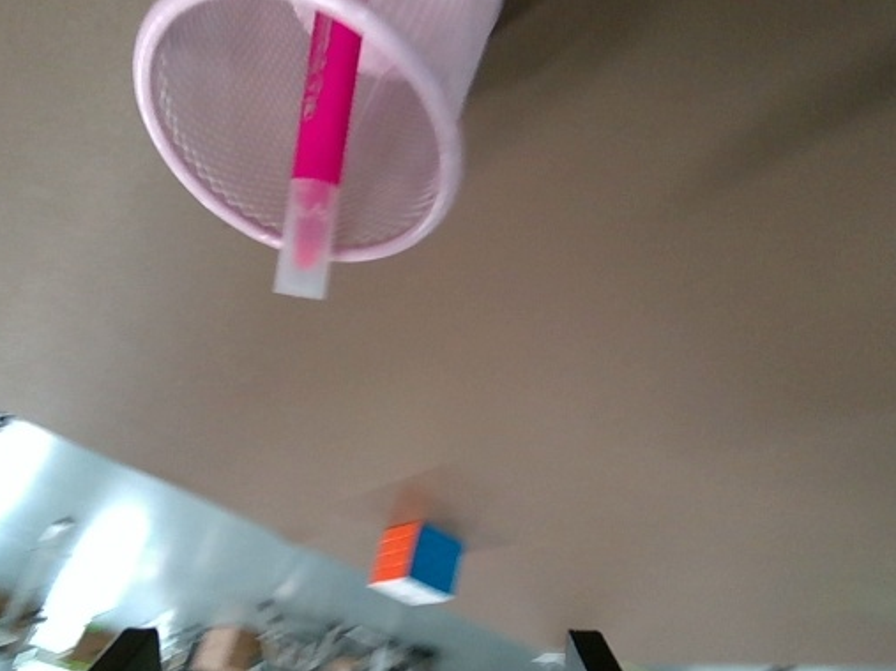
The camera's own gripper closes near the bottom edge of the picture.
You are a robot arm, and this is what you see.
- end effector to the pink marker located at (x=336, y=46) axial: 3 centimeters
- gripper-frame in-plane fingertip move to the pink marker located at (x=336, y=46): left: 1 centimeter / up: 15 centimeters
